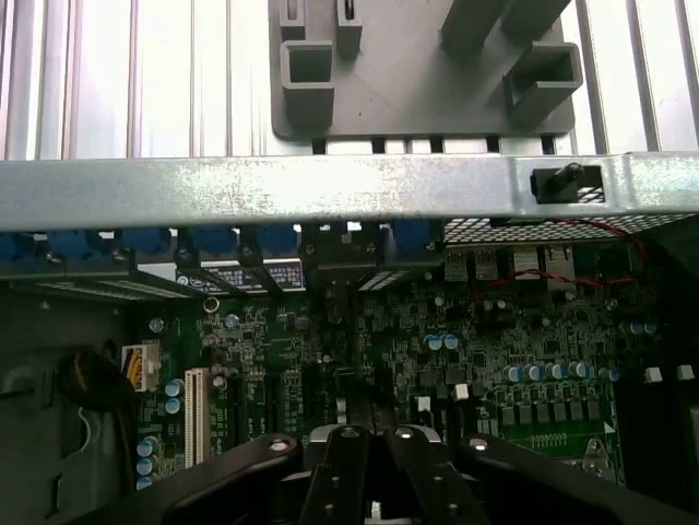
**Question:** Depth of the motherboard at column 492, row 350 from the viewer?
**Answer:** 252 millimetres, roughly.

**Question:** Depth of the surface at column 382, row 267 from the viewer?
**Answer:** 146 millimetres, roughly.

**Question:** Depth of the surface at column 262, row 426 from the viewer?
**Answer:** 235 millimetres, roughly.

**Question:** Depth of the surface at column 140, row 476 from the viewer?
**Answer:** 223 millimetres, roughly.

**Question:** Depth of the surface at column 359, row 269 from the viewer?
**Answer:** 145 millimetres, roughly.

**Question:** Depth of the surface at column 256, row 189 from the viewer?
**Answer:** 102 millimetres, roughly.

